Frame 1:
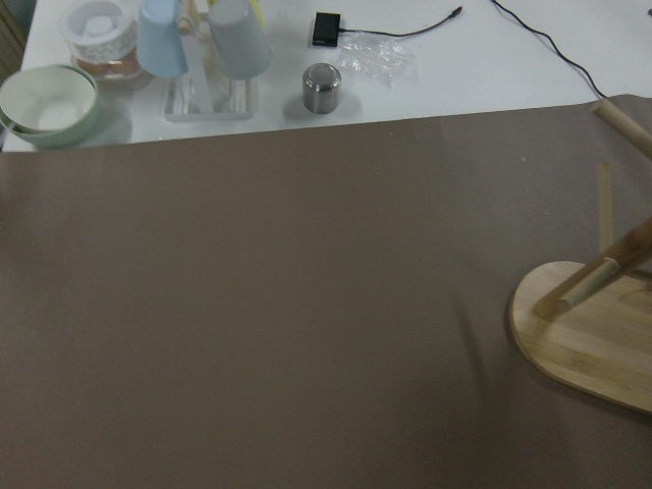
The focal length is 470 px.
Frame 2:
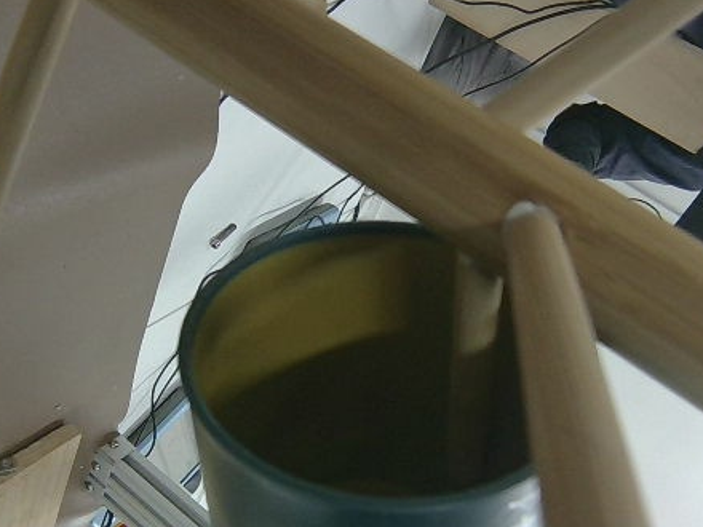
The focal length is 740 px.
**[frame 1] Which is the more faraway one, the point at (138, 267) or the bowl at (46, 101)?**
The bowl at (46, 101) lies farther out.

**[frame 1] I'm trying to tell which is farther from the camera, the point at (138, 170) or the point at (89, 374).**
I think the point at (138, 170).

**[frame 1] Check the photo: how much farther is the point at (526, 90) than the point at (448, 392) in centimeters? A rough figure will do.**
31 centimetres.

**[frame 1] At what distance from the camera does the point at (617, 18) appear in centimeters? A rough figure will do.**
83 centimetres.

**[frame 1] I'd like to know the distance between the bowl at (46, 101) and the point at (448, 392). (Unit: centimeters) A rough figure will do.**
Looks like 65 centimetres.

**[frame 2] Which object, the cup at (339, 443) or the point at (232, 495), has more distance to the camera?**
That's the cup at (339, 443).

